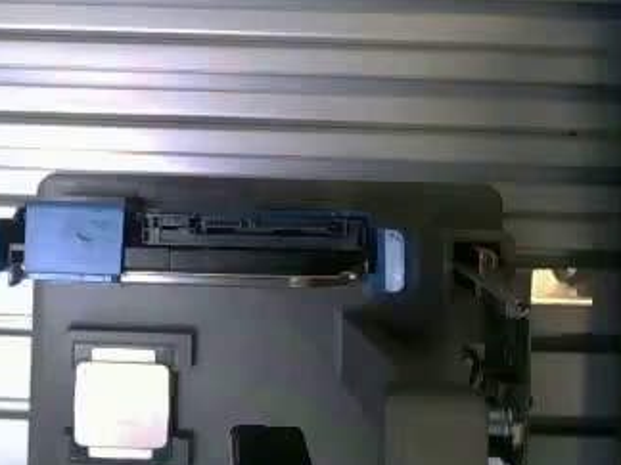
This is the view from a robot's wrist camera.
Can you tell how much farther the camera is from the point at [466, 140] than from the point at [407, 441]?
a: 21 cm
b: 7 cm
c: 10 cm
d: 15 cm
d
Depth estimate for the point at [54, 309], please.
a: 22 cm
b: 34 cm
b
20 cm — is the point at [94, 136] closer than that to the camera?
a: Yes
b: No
b
